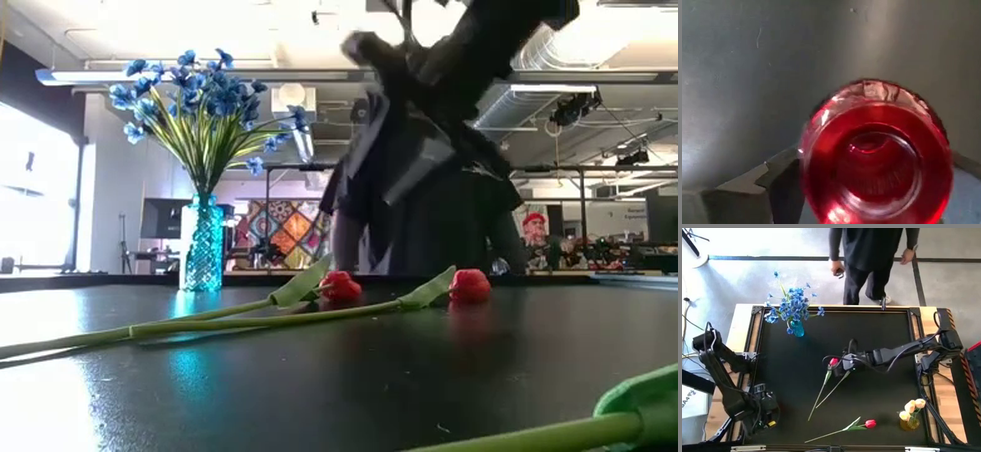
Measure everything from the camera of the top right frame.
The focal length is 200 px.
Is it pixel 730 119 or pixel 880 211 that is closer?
pixel 880 211

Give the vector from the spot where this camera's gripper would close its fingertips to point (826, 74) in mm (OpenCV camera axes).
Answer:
(-24, -53, 72)

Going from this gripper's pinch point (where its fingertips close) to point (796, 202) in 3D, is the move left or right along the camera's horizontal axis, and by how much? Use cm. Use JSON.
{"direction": "left", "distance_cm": 3.4}

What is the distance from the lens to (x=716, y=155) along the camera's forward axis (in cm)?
19.7

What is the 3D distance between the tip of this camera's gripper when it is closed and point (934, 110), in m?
0.092

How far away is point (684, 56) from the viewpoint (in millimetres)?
200

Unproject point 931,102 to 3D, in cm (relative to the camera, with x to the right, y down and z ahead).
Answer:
(8.6, -0.8, 16.6)

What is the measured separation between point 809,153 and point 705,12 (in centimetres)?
19.3

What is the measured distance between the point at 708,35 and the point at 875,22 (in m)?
0.153

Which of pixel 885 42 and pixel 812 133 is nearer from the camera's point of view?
pixel 812 133

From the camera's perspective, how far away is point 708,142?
0.198 metres

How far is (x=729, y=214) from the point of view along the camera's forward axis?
43 mm

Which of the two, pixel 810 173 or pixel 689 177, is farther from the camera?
pixel 689 177

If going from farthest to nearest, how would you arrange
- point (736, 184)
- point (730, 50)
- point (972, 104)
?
1. point (730, 50)
2. point (972, 104)
3. point (736, 184)

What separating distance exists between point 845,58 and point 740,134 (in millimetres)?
117

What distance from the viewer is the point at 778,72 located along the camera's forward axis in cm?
18.6

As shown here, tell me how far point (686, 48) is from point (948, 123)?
9.72 inches

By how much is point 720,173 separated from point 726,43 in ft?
0.393

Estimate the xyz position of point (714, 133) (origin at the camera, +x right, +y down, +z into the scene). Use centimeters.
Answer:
(-10.7, 1.9, 19.7)

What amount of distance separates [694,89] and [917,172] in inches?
8.19

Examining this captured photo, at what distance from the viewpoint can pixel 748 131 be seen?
19.2cm

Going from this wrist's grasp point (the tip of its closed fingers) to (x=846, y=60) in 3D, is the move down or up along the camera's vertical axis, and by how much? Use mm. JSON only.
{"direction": "up", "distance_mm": 65}

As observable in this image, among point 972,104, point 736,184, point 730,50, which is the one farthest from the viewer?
point 730,50

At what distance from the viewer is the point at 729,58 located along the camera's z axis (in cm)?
19.4

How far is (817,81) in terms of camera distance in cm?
18.1

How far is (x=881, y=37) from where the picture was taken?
6.76 inches

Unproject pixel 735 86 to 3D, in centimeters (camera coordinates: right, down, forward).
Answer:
(-8.7, -2.3, 19.3)
